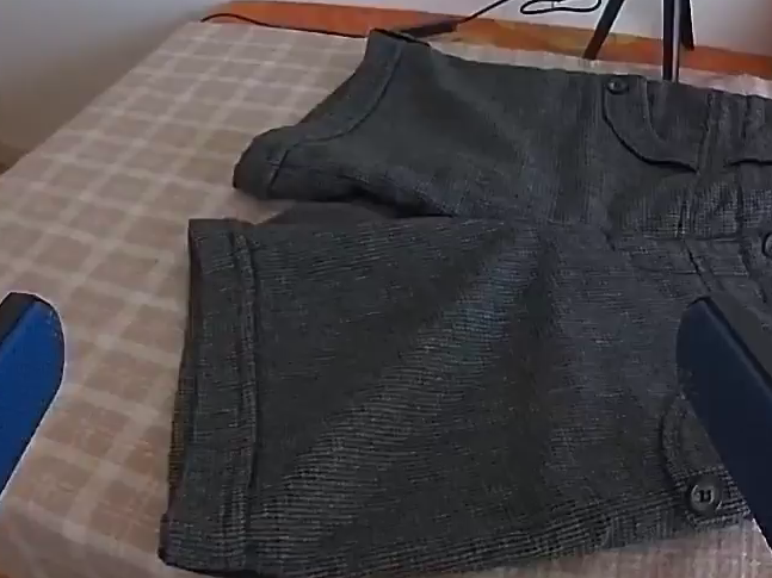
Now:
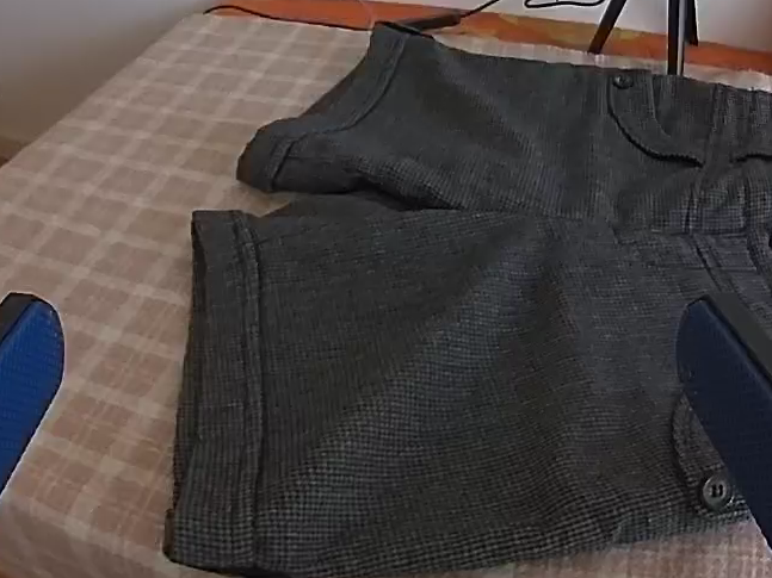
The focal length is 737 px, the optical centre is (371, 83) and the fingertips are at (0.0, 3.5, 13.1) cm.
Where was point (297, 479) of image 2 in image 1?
[289, 483]
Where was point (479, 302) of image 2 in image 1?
[471, 308]
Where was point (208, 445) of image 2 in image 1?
[202, 449]
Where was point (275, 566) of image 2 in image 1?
[267, 569]
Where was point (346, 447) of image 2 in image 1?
[337, 452]
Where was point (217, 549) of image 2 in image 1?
[211, 552]
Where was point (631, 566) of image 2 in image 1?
[620, 570]
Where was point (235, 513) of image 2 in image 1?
[229, 516]
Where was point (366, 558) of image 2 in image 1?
[357, 561]
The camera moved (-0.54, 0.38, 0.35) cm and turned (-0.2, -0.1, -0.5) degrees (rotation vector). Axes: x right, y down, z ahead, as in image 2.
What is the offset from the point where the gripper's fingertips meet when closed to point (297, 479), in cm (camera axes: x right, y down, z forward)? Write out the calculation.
Match in image 1: (289, 483)
Lens distortion: too large to triangulate
Depth by eye ≈ 27.3 cm
Right of the camera ≈ -3.1 cm
Down from the camera ≈ 16.5 cm
Offset = (right, down, depth) − fingertips = (-3.1, 16.5, 27.3) − (0.0, 3.5, 13.1) = (-3.1, 13.0, 14.2) cm
Is that point where the fingertips would close? no
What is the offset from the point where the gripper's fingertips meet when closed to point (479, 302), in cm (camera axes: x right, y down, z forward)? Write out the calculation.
Match in image 1: (471, 308)
Lens distortion: small
Corrected for the turn = (471, 308) rotated by (0.2, 0.1, 0.5) degrees = (470, 306)
Parallax in x = 470 − 479 = -9 px, too small to triangulate
Depth by eye ≈ 37.3 cm
Right of the camera ≈ 5.7 cm
Down from the camera ≈ 11.5 cm
Offset = (right, down, depth) − fingertips = (5.7, 11.5, 37.3) − (0.0, 3.5, 13.1) = (5.7, 8.0, 24.2) cm
Is that point where the fingertips would close? no
